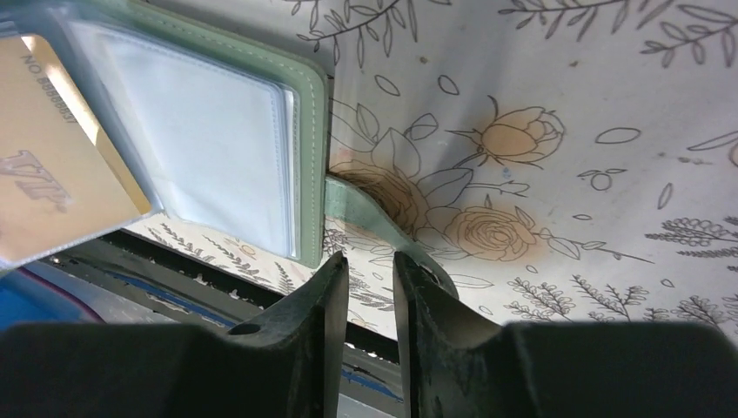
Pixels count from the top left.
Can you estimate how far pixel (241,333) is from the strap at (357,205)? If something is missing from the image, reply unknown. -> 67 millimeters.
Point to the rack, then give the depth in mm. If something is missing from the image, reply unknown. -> unknown
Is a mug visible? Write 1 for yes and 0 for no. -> 0
